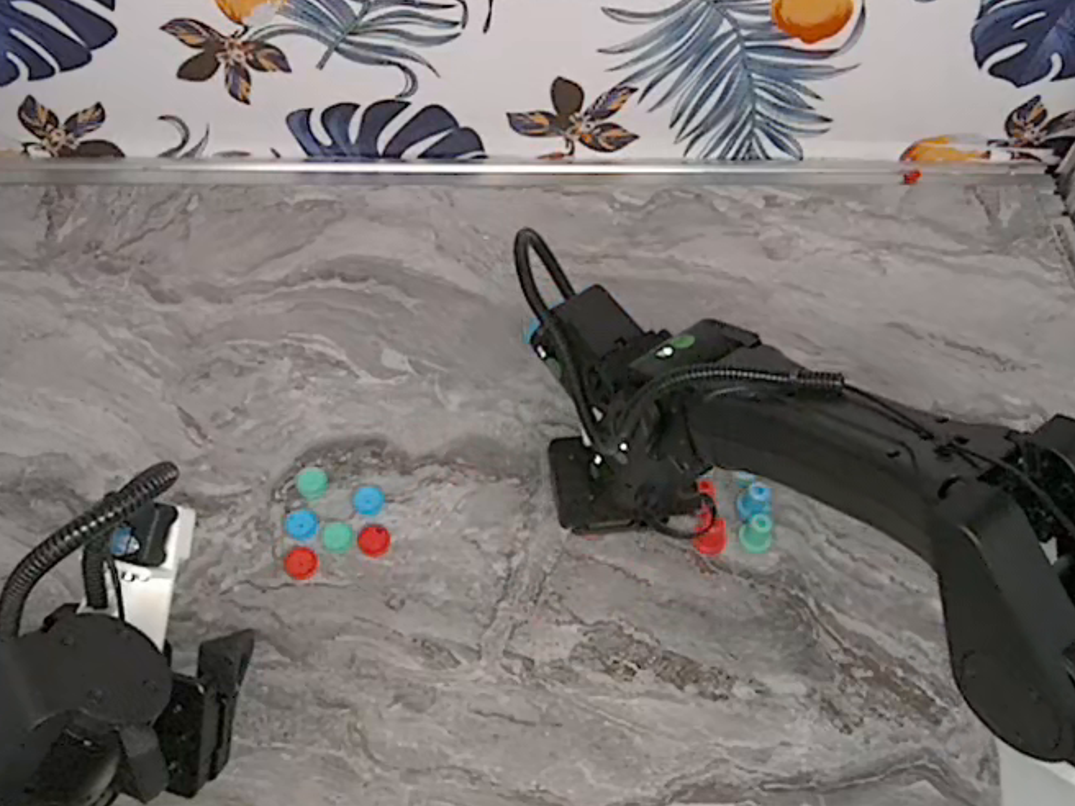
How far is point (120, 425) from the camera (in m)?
1.057
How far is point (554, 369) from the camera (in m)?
0.802
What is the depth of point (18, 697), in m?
0.473
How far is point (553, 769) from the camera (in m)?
0.873
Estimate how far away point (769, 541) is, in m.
0.970
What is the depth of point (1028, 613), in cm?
51.9
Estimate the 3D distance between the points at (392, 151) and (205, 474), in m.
0.423
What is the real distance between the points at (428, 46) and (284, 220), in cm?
22.0
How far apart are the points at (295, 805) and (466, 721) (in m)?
0.134
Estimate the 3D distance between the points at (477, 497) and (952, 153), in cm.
65.7
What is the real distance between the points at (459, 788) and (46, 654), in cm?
45.8
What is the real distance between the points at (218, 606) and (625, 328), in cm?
39.7
